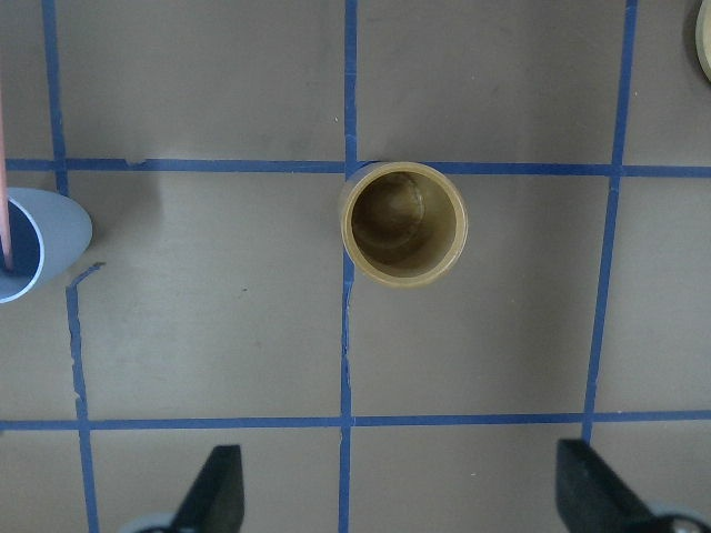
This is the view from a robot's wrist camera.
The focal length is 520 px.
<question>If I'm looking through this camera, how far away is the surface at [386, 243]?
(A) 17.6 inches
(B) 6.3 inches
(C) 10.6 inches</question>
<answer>(A)</answer>
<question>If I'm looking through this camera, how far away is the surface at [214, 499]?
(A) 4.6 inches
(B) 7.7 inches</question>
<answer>(A)</answer>
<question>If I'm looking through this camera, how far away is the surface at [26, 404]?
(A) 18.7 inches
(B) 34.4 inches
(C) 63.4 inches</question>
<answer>(A)</answer>
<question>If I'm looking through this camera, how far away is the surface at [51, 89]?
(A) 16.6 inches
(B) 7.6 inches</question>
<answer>(A)</answer>
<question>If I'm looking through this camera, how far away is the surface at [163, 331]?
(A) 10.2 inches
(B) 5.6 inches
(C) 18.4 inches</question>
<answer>(C)</answer>
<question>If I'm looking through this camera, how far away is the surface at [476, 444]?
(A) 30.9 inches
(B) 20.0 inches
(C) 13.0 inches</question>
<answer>(B)</answer>
